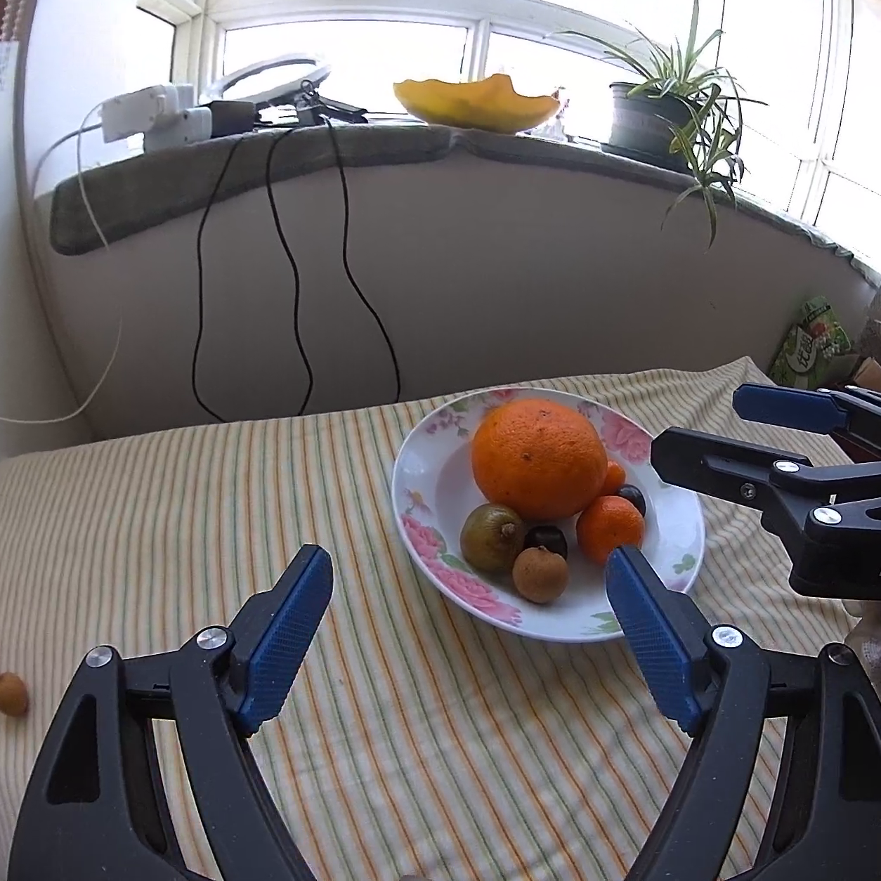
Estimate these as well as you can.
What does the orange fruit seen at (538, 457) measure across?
About 7 cm, judging by the image.
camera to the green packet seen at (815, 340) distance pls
About 61 cm.
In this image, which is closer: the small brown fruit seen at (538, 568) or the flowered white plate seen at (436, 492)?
That's the small brown fruit.
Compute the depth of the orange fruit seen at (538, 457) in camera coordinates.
20 cm from the camera.
